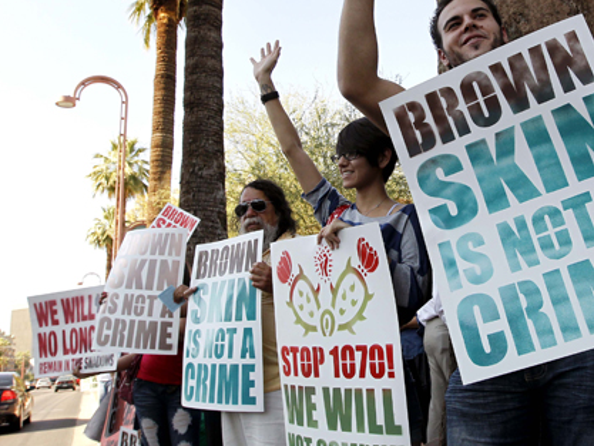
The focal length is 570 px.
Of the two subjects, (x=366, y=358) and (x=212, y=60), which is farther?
(x=212, y=60)

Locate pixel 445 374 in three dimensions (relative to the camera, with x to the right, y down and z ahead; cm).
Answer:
(81, 82, 304)

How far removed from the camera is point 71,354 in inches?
171

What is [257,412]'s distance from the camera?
2.78m

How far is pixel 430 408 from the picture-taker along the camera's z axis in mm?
2762

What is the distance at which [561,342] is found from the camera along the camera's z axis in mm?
1307

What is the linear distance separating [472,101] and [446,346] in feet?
6.12

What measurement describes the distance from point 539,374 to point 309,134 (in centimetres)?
1677

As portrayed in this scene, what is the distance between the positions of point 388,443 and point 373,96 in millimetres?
1155

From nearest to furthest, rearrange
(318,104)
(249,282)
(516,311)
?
(516,311), (249,282), (318,104)

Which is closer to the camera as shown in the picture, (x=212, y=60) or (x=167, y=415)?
(x=167, y=415)

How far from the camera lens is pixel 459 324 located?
4.80 ft

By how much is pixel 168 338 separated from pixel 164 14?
1423cm

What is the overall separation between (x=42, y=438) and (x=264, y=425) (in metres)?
11.4

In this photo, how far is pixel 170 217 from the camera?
13.9ft

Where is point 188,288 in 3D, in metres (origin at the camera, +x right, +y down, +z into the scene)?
(-0.62, 0.38, 3.36)

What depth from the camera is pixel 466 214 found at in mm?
1508

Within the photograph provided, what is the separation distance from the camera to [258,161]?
17.9m

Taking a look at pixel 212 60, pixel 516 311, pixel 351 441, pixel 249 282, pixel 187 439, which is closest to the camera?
pixel 516 311

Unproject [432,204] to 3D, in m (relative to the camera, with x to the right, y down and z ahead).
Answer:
(0.38, -0.05, 1.56)

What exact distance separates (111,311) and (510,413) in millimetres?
3027

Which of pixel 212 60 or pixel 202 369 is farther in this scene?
pixel 212 60

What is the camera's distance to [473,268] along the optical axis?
147cm
